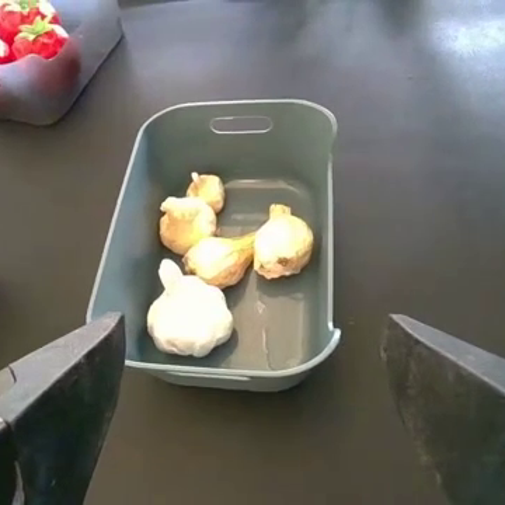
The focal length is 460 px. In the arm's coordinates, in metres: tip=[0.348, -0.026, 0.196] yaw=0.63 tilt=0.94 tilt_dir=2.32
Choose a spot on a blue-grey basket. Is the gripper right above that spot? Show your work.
Blue-grey basket: at (232, 240)
Going straight down, the gripper lands at: (286, 470)
Gap right in the image ≈ -0.026 m
Gap up in the image ≈ 0.150 m
Image right, in the arm's axes = (cos(yaw), sin(yaw)) = (cos(0.63), sin(0.63)) = (0.808, 0.589)
Image up, in the arm's axes = (-sin(yaw), cos(yaw)) = (-0.589, 0.808)
Move = gap right × image right + gap up × image up = -0.026 × (0.808, 0.589) + 0.150 × (-0.589, 0.808) = (-0.109, 0.106) m
Target = tip + move = (0.348, -0.026) + (-0.109, 0.106) = (0.239, 0.080) m
Length of the move = √((-0.109)² + 0.106²) = 0.152 m
Lined up (within 0.02 m)? 0.152 ≥ 0.02, so no
